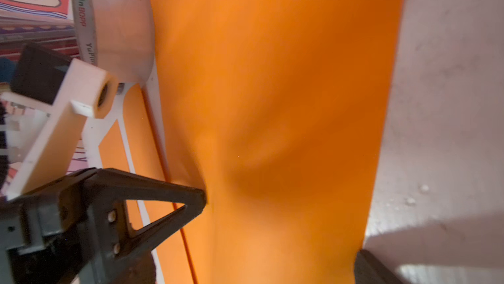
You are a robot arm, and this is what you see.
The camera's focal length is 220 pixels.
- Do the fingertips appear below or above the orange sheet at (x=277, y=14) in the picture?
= Below.
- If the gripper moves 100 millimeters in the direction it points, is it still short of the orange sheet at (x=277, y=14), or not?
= No.
